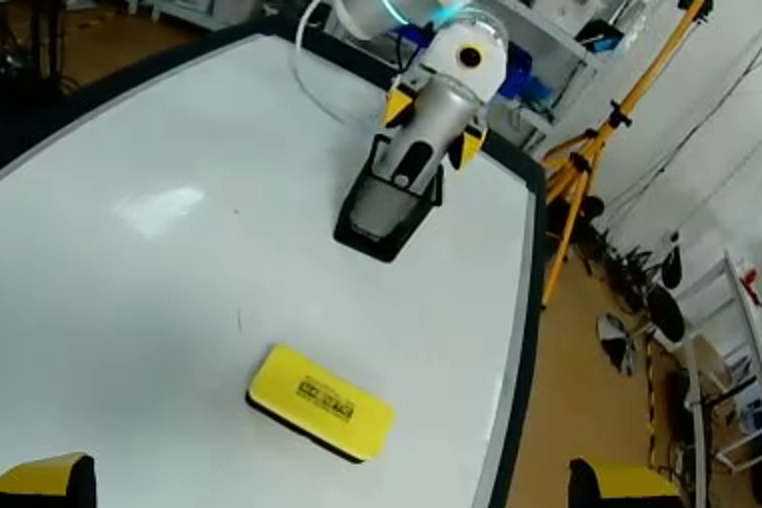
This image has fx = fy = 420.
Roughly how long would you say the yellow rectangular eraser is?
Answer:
Around 107 millimetres
